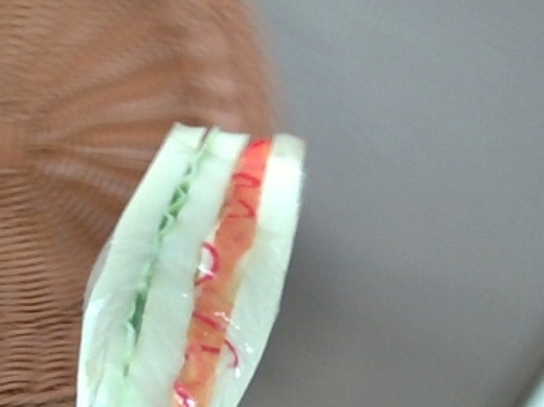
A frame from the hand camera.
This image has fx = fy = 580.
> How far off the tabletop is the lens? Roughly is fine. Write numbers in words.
thirty-three centimetres
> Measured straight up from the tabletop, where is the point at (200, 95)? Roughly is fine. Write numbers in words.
two centimetres
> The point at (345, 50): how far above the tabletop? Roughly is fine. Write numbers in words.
zero centimetres
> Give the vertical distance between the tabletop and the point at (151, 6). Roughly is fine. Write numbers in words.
two centimetres
